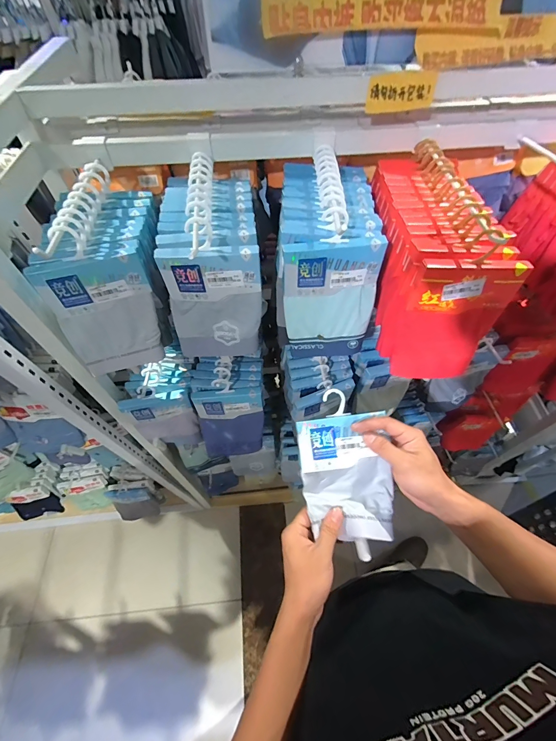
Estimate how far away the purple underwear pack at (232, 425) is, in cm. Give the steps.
Endpoints: (191, 399), (263, 399)
Actual size ≈ 14.1 cm
Size in pixels = 263 − 191 = 72 px
Focal length ≈ 320 px
Depth = focal length × actual size / size in pixels = 320 × 14.1 / 72 = 62.7 cm
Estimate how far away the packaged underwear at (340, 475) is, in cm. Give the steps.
Endpoints: (342, 393), (360, 559)
Actual size ≈ 22.5 cm
Size in pixels = √((360 − 342)² + (559 − 393)²) = 167 px
Depth = focal length × actual size / size in pixels = 320 × 22.5 / 167 = 43.1 cm
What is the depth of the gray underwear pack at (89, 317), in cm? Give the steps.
Endpoints: (26, 279), (162, 280)
Actual size ≈ 17.8 cm
Size in pixels = √((162 − 26)² + (280 − 279)²) = 136 px
Depth = focal length × actual size / size in pixels = 320 × 17.8 / 136 = 41.9 cm
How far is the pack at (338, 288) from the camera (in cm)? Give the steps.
Endpoints: (276, 288), (376, 288)
Actual size ≈ 12.9 cm
Size in pixels = 376 − 276 = 100 px
Depth = focal length × actual size / size in pixels = 320 × 12.9 / 100 = 41.3 cm
